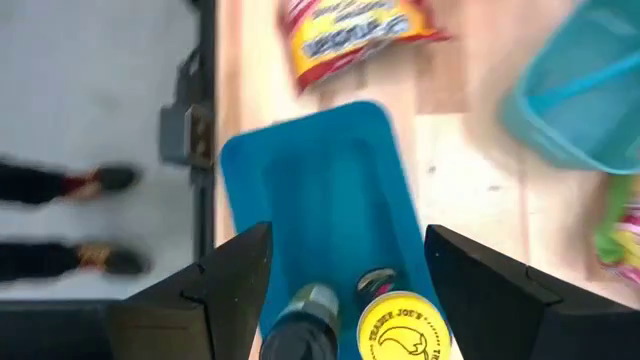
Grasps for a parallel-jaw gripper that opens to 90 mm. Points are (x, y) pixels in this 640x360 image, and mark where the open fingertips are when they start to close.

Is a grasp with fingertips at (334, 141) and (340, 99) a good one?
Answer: Yes

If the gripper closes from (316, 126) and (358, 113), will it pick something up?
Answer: No

